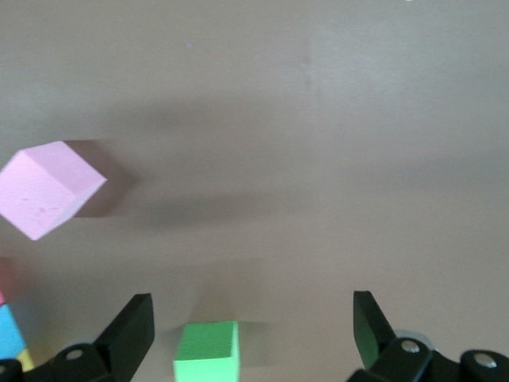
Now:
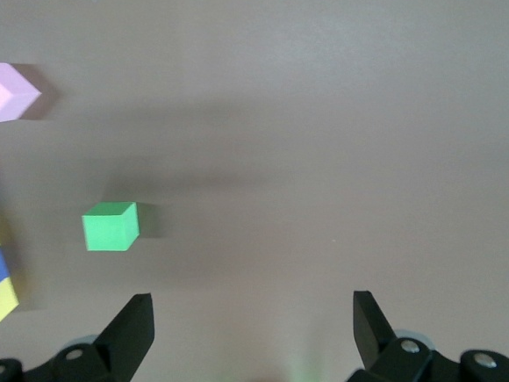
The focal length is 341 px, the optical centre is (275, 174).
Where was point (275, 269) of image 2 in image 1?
out of view
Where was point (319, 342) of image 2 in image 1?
out of view
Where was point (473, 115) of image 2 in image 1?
out of view
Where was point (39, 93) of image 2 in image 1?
[104, 180]
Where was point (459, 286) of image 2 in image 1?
out of view
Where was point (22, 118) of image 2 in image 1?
[80, 215]
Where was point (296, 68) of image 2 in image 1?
[472, 130]
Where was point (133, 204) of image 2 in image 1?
[234, 325]
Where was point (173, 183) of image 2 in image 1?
[290, 294]
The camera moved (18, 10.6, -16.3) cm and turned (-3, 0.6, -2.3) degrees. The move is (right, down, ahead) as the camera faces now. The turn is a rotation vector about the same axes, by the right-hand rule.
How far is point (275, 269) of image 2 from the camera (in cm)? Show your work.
Same point in image 1: out of view, so can't triangulate
Estimated depth ≈ 62.5 cm
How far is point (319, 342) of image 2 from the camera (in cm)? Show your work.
Same point in image 1: out of view, so can't triangulate
Estimated depth ≈ 67.8 cm
